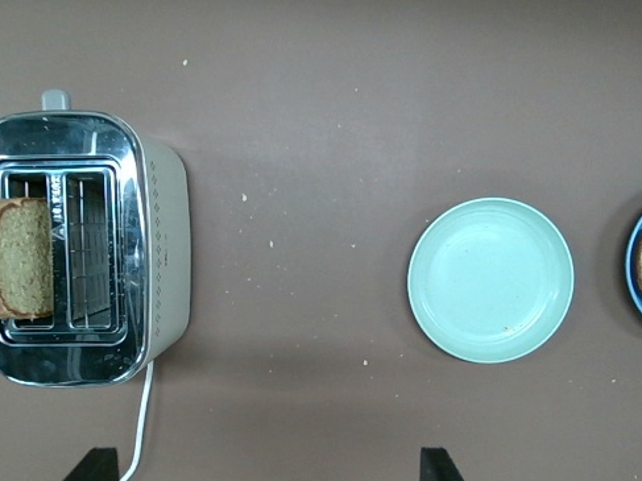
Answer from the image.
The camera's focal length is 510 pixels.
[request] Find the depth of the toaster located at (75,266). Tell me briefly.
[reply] Roughly 0.456 m.
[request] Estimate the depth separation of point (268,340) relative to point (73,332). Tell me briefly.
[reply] 0.189 m more distance.
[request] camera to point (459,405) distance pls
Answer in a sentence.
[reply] It's about 0.639 m away.
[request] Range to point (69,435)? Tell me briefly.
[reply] Maybe 0.630 m.
